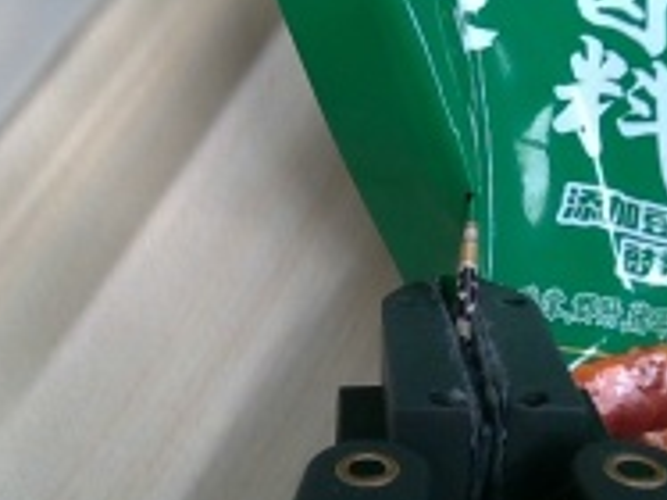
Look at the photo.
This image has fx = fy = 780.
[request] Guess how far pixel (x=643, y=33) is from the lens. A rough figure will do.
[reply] About 13 centimeters
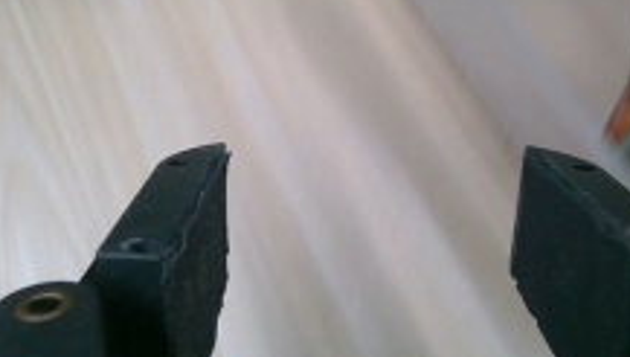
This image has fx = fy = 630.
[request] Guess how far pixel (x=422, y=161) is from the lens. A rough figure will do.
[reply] About 19 centimeters
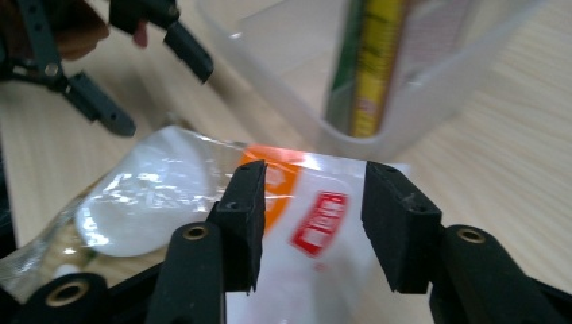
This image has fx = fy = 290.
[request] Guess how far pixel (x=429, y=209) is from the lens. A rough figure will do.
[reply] About 7 centimeters
